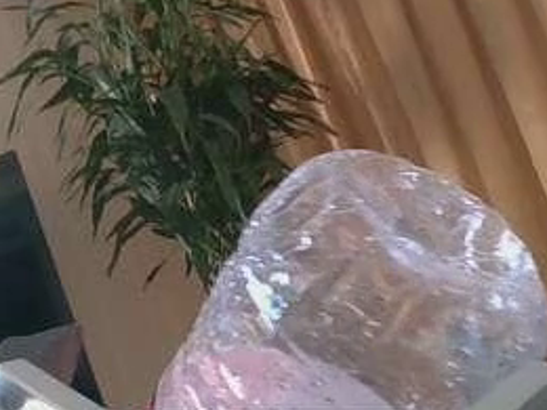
1. Is distance camera to the surface at 127,101 smaller than 13 feet? Yes or no?
Yes
2. Find which of the surface at 390,95 and the surface at 205,55 lies farther from the camera. Reply in plain English.
Of the surface at 390,95 and the surface at 205,55, the camera is farther from the surface at 390,95.
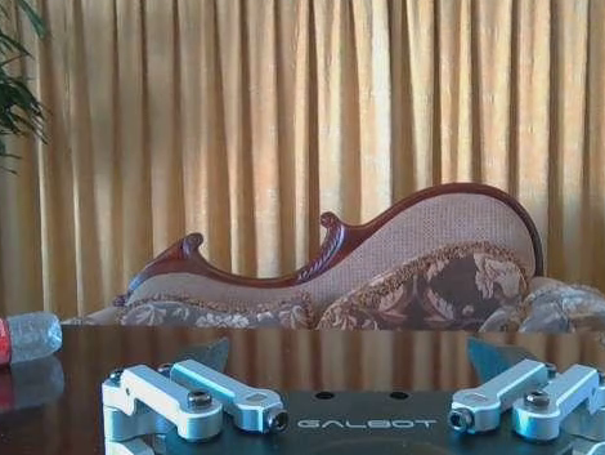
3. Is distance camera to the surface at 464,164 smaller than 13 feet? Yes or no?
Yes
4. Find which of the surface at 600,146 and the surface at 407,250 lies farther from the camera. Reply in plain English.
Of the surface at 600,146 and the surface at 407,250, the camera is farther from the surface at 600,146.
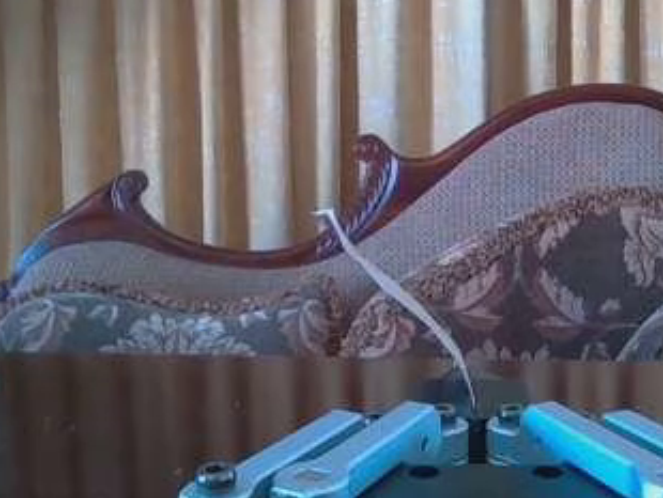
5. Is distance camera to the surface at 219,296 smaller than 4 feet? Yes or no?
No
